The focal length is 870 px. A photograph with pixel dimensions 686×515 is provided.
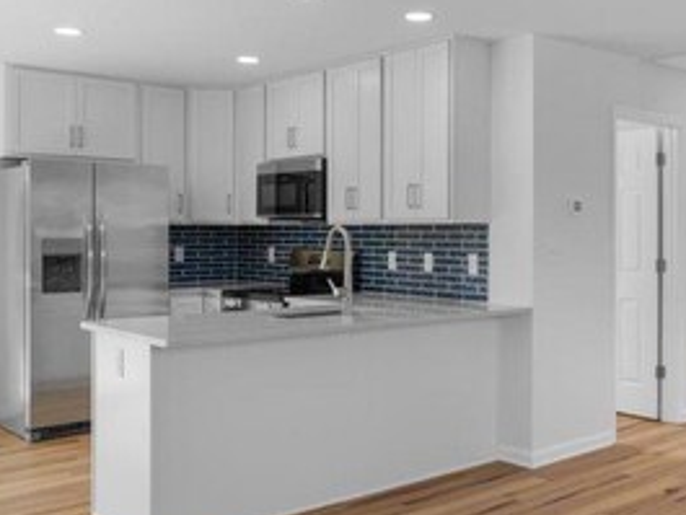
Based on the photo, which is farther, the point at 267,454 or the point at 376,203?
the point at 376,203

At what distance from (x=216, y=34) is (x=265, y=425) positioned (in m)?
2.22

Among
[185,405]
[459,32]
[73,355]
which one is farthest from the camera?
[73,355]

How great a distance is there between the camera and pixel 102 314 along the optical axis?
6.11 metres

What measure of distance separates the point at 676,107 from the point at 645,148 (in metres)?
0.39

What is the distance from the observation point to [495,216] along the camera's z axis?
5022 mm

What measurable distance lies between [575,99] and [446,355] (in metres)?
1.69

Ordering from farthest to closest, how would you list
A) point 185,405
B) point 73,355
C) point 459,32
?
point 73,355, point 459,32, point 185,405

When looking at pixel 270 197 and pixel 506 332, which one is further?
pixel 270 197

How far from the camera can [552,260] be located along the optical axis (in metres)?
4.88

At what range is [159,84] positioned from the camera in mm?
6614

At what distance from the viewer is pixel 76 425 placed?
6.01 m

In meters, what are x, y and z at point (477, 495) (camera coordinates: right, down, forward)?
(0.68, 1.19, 4.33)

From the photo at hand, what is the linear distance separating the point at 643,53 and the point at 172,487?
12.0 ft

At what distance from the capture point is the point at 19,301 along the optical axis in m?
5.99

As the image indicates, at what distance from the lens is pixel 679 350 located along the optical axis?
5.79 meters

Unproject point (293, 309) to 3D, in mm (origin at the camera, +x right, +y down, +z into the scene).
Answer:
(-246, 274, 4748)

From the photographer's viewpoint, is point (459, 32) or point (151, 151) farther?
point (151, 151)

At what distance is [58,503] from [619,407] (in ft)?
12.3

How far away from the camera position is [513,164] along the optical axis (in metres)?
4.89

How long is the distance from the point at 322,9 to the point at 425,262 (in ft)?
6.25

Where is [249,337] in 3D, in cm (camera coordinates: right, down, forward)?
(-39, 34, 387)

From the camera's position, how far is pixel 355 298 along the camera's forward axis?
19.0ft
